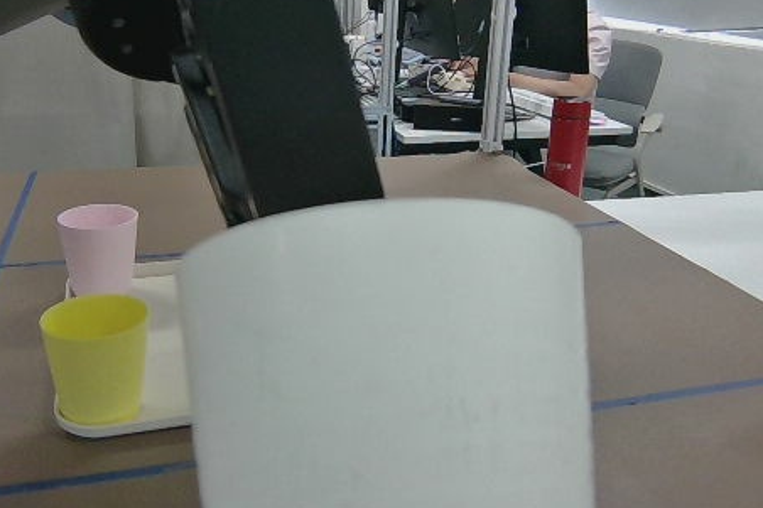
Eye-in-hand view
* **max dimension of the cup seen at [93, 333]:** 97 millimetres
